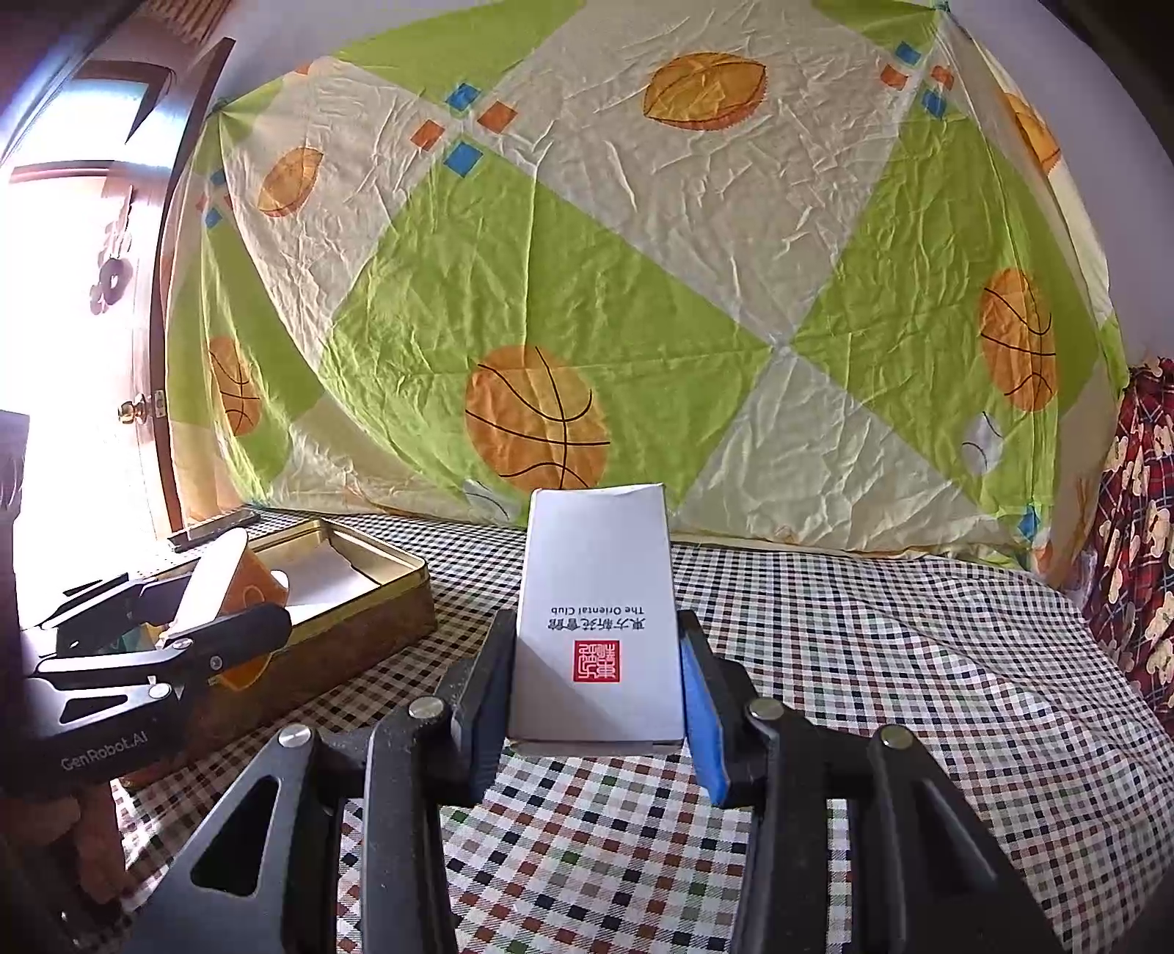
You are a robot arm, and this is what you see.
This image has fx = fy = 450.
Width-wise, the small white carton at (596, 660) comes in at 3.9 centimetres.
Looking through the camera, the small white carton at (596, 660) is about 10.3 centimetres away.
